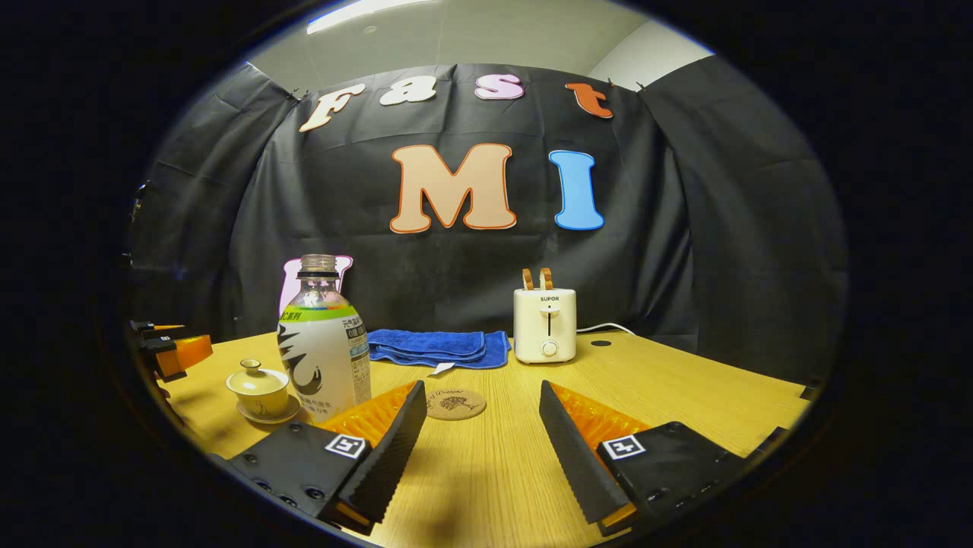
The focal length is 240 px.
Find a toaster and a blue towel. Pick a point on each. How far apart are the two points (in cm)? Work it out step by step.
Toaster: pixel (544, 323), depth ≈ 52.0 cm
Blue towel: pixel (433, 346), depth ≈ 56.9 cm
Offset across the image ≈ 27.0 cm
Depth offset = 56.9 - 52.0 = 4.9 cm
Straight-line distance = √(offset across the image² + depth offset²) = √(27.0² + 4.9²) = 27.4 cm
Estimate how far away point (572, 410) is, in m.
0.112
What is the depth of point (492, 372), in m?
0.472
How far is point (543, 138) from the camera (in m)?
0.752
